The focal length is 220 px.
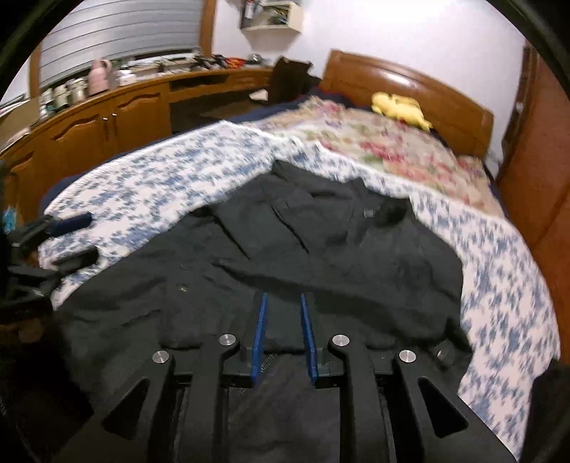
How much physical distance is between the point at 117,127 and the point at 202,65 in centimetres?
105.7

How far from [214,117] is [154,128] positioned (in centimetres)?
50.6

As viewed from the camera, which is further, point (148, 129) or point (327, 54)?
point (327, 54)

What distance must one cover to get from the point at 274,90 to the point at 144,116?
794 millimetres

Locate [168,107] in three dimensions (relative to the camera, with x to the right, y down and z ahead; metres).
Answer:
(-0.703, -0.772, 1.029)

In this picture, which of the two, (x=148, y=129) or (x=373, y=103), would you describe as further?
(x=373, y=103)

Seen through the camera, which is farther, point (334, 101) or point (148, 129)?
point (334, 101)

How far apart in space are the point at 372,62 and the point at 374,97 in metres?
0.352

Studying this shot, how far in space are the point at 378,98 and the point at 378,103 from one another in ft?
0.177

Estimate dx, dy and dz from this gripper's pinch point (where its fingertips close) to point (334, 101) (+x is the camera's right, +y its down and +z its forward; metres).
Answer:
(0.405, -1.129, 1.406)

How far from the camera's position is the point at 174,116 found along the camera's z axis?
1.162 m

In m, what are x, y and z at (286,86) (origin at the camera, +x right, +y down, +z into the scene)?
(0.012, -0.979, 1.216)

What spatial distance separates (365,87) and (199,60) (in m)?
1.421

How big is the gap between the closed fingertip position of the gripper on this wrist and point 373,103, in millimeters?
1824

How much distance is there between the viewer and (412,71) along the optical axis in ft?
3.885

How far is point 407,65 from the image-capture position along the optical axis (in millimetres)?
1176

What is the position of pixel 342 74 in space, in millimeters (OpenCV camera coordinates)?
(493, -1359, 1458)

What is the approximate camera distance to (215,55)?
1.436m

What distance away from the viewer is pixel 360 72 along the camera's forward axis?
1388 millimetres

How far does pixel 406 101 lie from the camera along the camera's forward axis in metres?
1.289

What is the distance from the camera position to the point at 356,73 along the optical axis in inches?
55.35

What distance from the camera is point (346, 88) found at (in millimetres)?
1493

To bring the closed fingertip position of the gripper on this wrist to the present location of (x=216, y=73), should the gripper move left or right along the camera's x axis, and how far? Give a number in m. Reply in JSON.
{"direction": "left", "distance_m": 0.519}

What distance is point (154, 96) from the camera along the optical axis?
0.914 meters
